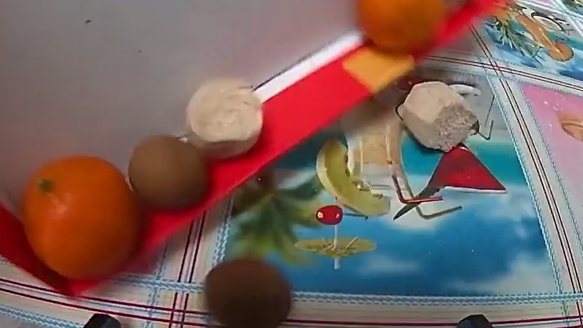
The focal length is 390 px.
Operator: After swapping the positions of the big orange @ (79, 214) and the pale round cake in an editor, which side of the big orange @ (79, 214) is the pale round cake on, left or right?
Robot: Left
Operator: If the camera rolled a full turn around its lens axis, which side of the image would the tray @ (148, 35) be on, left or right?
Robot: Left
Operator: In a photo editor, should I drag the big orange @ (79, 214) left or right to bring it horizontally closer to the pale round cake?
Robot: Right
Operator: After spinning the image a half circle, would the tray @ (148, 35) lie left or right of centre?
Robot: Right
